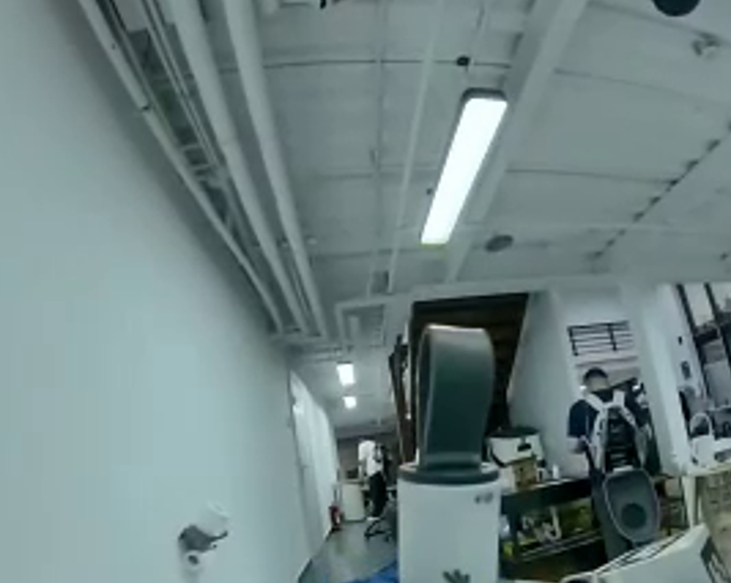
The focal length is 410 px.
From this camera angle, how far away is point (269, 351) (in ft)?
12.816

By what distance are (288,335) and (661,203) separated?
3.504 meters

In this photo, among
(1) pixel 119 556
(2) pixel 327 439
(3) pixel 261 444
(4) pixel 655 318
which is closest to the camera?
(1) pixel 119 556

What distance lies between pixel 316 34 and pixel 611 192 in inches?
96.80

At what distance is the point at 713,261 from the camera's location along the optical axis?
12.619 ft

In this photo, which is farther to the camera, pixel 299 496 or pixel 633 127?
pixel 299 496

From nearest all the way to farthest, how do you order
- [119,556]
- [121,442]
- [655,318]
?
[119,556]
[121,442]
[655,318]

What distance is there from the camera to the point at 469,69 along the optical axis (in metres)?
1.917

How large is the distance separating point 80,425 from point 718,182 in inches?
164.99

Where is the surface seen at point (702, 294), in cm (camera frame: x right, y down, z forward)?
(407.6, -14.9, 409.9)

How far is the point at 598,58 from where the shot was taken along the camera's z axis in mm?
1833

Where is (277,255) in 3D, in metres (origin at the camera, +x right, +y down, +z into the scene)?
(-0.547, -0.228, 2.661)

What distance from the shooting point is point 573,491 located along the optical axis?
253.8 cm

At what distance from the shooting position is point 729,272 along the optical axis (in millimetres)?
3760

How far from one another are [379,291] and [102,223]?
2814 mm

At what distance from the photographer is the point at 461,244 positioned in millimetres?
3170

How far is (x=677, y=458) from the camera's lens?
2.960m

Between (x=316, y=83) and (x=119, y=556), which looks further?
(x=316, y=83)

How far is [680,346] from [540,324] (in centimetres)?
186.2

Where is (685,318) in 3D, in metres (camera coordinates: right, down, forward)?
(3.817, 0.175, 4.085)

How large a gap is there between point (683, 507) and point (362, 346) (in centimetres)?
349.5

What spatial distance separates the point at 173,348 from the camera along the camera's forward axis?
1.802 meters

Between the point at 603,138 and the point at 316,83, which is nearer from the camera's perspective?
the point at 316,83
